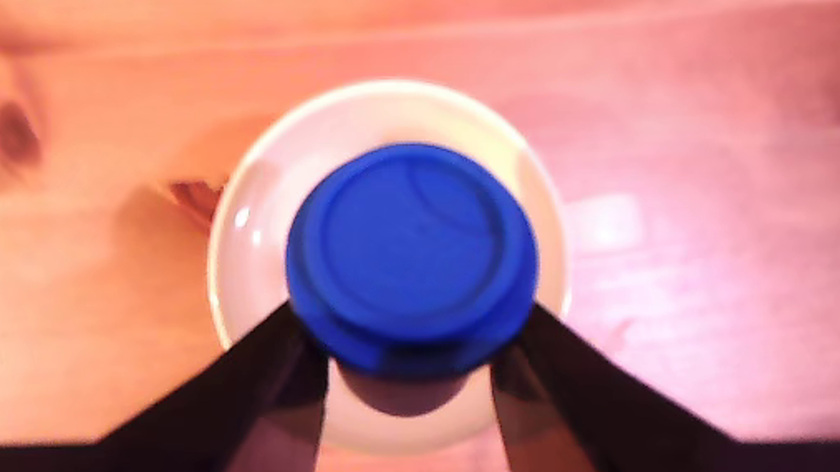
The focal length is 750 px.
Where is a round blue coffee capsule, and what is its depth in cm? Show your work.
Location: (415, 255)
Endpoints: (326, 349), (497, 178)
Size in pixels = sqrt((497 - 326)^2 + (349 - 178)^2) = 242 px
True size ≈ 3.1 cm
Distance from the camera = focal length * true size / size in pixels = 750 * 3.1 / 242 = 9.6 cm
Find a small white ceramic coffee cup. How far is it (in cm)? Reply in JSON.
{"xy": [239, 227], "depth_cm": 17.5}
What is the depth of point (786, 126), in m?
0.256
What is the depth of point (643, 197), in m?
0.251
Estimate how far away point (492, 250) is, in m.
0.093
